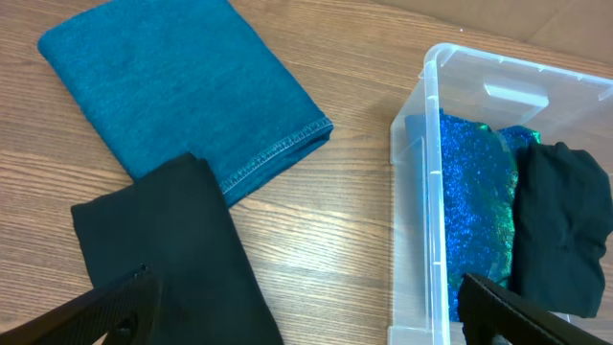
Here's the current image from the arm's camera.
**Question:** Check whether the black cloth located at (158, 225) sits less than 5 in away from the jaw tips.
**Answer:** No

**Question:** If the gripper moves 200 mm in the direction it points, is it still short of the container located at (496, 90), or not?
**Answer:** Yes

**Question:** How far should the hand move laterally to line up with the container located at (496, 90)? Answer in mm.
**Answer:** Right 232 mm

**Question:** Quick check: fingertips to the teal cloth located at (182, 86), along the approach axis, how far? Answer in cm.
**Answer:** 29.3 cm

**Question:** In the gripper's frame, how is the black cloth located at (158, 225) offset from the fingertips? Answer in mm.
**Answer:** Left 136 mm, down 95 mm, forward 161 mm

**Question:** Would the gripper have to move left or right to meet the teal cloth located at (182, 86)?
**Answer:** Left

